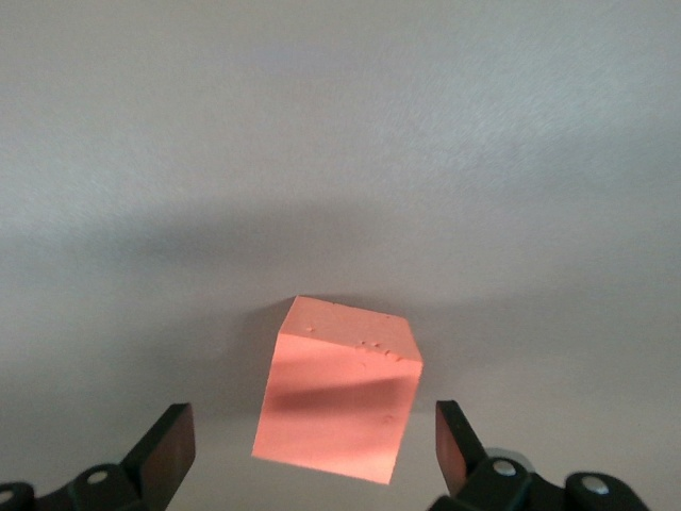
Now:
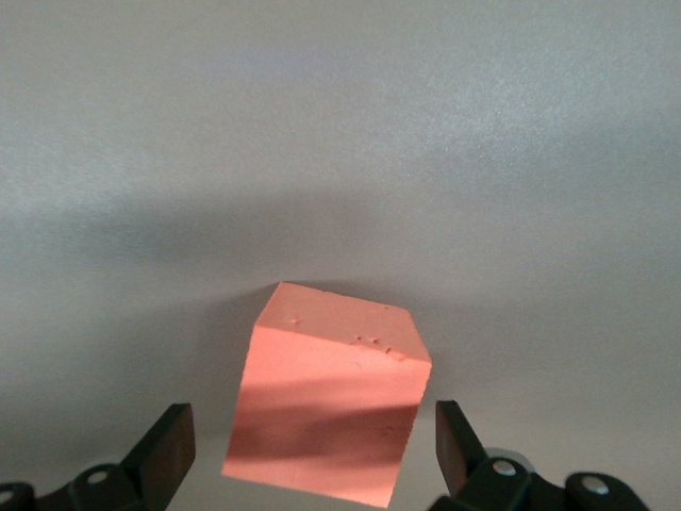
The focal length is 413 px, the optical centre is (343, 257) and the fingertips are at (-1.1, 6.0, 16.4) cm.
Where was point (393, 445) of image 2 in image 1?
[392, 431]
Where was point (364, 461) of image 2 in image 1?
[368, 445]
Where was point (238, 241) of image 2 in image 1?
[256, 256]
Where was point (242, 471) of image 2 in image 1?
[268, 452]
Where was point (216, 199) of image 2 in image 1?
[233, 212]
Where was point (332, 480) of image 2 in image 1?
[341, 461]
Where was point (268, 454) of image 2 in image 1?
[289, 439]
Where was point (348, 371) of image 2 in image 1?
[354, 370]
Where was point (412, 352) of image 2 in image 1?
[407, 354]
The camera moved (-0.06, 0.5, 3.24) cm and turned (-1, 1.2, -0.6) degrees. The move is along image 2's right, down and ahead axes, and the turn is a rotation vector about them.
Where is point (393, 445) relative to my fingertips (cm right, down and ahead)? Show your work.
Same point in image 1: (392, 431)
Lens distortion: small
Corrected for the turn = (392, 431) rotated by (1, -1.2, 0.6) degrees = (381, 423)
Disparity in y = 423 − 445 = -22 px
Pixels from centre = 423 − 257 = 166 px
Depth = (focal length × move down − pixels from centre × move ahead) ÷ disparity = (413 × 0.5 − 166 × 3.24) ÷ (-22) = (206.5 − 537.84) ÷ (-22) = -331.34 ÷ (-22) = 15.1 cm
Right of the camera = (x − centre x) × depth ÷ focal length = (393 − 343) × 15.1 ÷ 413 = 1.8 cm
Down from the camera = (y − centre y) × depth ÷ focal length = (445 − 257) × 15.1 ÷ 413 = 6.9 cm
Offset = (right, down, depth) − fingertips = (1.8, 6.9, 15.1) − (-1.1, 6.0, 16.4) = (2.9, 0.9, -1.3) cm
Between the fingers? maybe
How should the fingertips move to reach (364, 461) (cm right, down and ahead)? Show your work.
Same point in image 1: (368, 445)
Lens distortion: small
Corrected for the turn = (368, 445) rotated by (1, -1.2, 0.6) degrees = (357, 436)
Disparity in y = 436 − 461 = -25 px
Pixels from centre = 436 − 257 = 179 px
Depth = (focal length × move down − pixels from centre × move ahead) ÷ disparity = (413 × 0.5 − 179 × 3.24) ÷ (-25) = (206.5 − 579.96) ÷ (-25) = -373.46 ÷ (-25) = 14.9 cm
Right of the camera = (x − centre x) × depth ÷ focal length = (364 − 343) × 14.9 ÷ 413 = 0.8 cm
Down from the camera = (y − centre y) × depth ÷ focal length = (461 − 257) × 14.9 ÷ 413 = 7.4 cm
Offset = (right, down, depth) − fingertips = (0.8, 7.4, 14.9) − (-1.1, 6.0, 16.4) = (1.9, 1.4, -1.5) cm
Between the fingers? maybe
